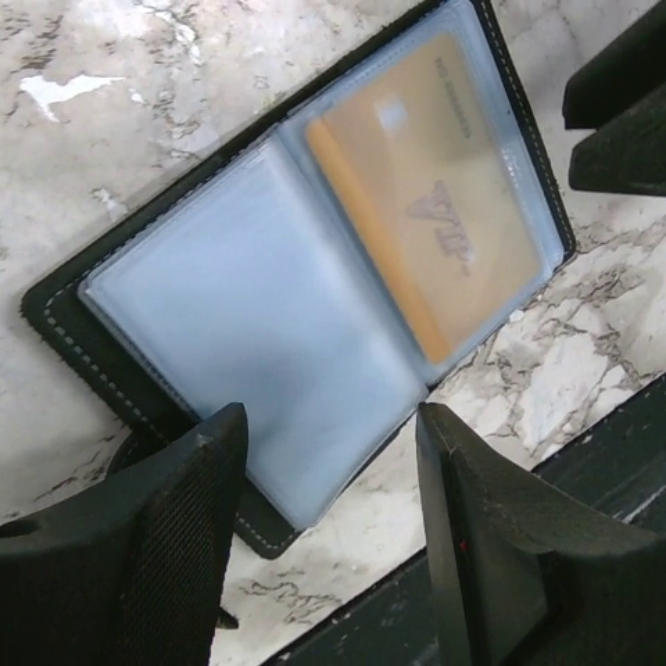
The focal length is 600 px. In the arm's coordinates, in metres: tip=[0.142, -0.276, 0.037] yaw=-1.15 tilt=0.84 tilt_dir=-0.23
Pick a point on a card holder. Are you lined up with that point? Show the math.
Card holder: pixel (312, 276)
Going straight down, the gripper lands at: (288, 391)
Gap right in the picture ≈ 0.009 m
Gap up in the picture ≈ 0.031 m
Picture right, in the arm's axes = (cos(yaw), sin(yaw)) = (cos(-1.15), sin(-1.15)) = (0.408, -0.913)
Picture up, in the arm's axes = (-sin(yaw), cos(yaw)) = (0.913, 0.408)
Move = gap right × picture right + gap up × picture up = 0.009 × (0.408, -0.913) + 0.031 × (0.913, 0.408) = (0.032, 0.004) m
Target = tip + move = (0.142, -0.276) + (0.032, 0.004) = (0.174, -0.272) m
Distance to move = √(0.032² + 0.004²) = 0.032 m
Lined up (within 0.02 m)? 0.032 ≥ 0.02, so no
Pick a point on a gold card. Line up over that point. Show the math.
Gold card: pixel (401, 144)
Going straight down, the gripper lands at: (288, 391)
Gap right in the picture ≈ 0.037 m
Gap up in the picture ≈ 0.067 m
Picture right, in the arm's axes = (cos(yaw), sin(yaw)) = (cos(-1.15), sin(-1.15)) = (0.408, -0.913)
Picture up, in the arm's axes = (-sin(yaw), cos(yaw)) = (0.913, 0.408)
Move = gap right × picture right + gap up × picture up = 0.037 × (0.408, -0.913) + 0.067 × (0.913, 0.408) = (0.076, -0.006) m
Target = tip + move = (0.142, -0.276) + (0.076, -0.006) = (0.218, -0.282) m
Distance to move = √(0.076² + (-0.006)²) = 0.076 m
Lined up before moving (within 0.02 m)? 0.076 ≥ 0.02, so no
